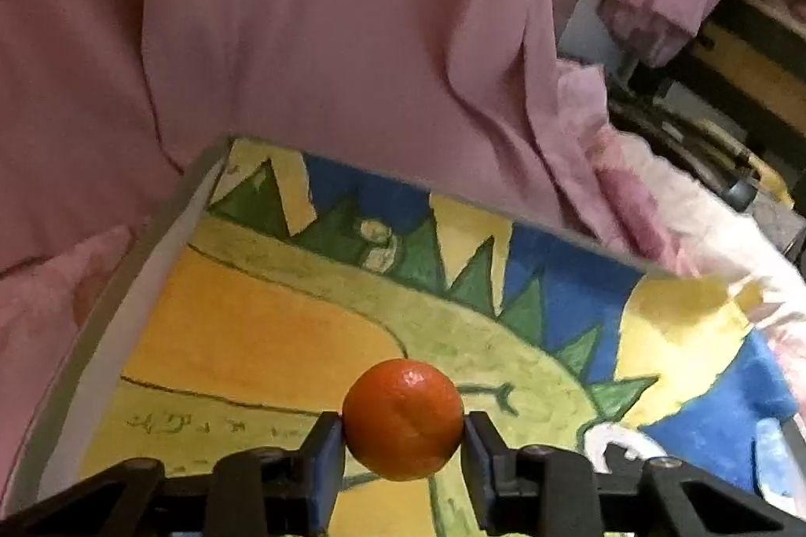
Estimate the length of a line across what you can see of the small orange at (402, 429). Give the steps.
Actual span ≈ 3.1 cm
Edge pixels: (402, 359), (402, 480)
Span in the image = 480 − 359 = 121 px
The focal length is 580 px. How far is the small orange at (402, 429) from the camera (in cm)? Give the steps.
Depth = focal length × actual span ÷ span in the image = 580 × 3.1 ÷ 121 = 14.9 cm
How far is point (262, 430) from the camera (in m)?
0.211
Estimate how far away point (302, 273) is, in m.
0.287
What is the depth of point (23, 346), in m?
0.184
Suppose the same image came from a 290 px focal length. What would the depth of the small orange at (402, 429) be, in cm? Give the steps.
Depth = focal length × actual span ÷ span in the image = 290 × 3.1 ÷ 121 = 7.4 cm
